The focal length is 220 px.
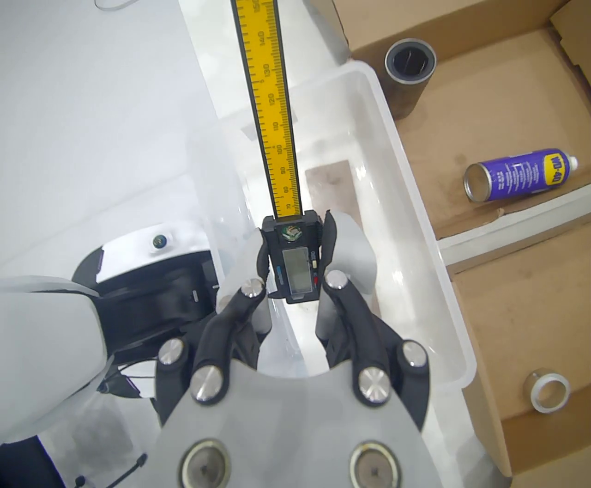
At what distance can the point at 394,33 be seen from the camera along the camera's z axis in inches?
8.68

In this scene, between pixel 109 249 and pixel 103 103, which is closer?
pixel 109 249

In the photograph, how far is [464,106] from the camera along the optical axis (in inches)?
10.32

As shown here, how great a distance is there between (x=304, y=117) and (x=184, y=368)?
0.23m

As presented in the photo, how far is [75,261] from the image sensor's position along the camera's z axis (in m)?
1.23

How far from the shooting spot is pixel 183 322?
823mm

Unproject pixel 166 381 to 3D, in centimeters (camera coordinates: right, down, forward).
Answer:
(-3.7, 4.3, 6.2)

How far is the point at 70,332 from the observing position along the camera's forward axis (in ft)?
1.04

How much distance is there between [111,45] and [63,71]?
439 millimetres

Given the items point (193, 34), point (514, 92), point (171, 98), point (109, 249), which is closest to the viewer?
point (514, 92)

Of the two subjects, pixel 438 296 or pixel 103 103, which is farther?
pixel 103 103

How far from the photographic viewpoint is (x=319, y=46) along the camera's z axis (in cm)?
30.3

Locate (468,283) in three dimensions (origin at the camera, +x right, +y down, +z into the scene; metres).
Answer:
(0.206, 0.057, 0.253)

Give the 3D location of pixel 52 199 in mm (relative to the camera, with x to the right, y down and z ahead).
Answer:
(-1537, -225, 1293)

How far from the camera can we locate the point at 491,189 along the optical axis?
216 millimetres

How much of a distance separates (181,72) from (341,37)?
138.7 centimetres

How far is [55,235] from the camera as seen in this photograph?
1.27m

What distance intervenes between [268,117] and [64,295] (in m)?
0.46

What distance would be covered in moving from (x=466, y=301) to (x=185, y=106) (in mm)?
1462

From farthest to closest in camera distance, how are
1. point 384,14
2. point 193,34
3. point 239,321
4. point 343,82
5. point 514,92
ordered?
point 193,34, point 514,92, point 384,14, point 343,82, point 239,321

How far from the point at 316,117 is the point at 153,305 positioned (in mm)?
829

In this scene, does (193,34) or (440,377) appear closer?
(440,377)

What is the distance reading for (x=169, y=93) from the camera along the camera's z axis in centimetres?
120.6
